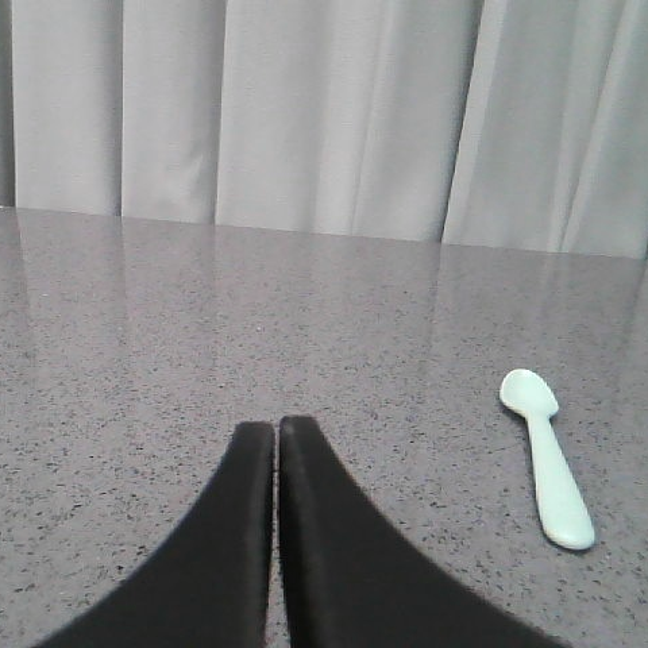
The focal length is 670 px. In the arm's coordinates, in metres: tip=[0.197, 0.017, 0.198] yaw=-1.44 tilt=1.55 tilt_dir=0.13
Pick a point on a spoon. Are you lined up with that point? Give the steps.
Spoon: at (547, 466)
Where the gripper would land if lowered vertically: below the image
Error right in the image ≈ 0.143 m
Error up in the image ≈ 0.178 m
Image right, in the arm's axes = (cos(yaw), sin(yaw)) = (cos(-1.44), sin(-1.44)) = (0.130, -0.991)
Image up, in the arm's axes = (-sin(yaw), cos(yaw)) = (0.991, 0.130)
Move = error right * image right + error up * image up = 0.143 * (0.130, -0.991) + 0.178 * (0.991, 0.130) = (0.195, -0.119) m
New position = tip + move = (0.197, 0.017) + (0.195, -0.119) = (0.392, -0.102) m
Length of the move = sqrt(0.195^2 + (-0.119)^2) = 0.228 m
Lined up (within 0.02 m)? 0.228 >= 0.02, so no
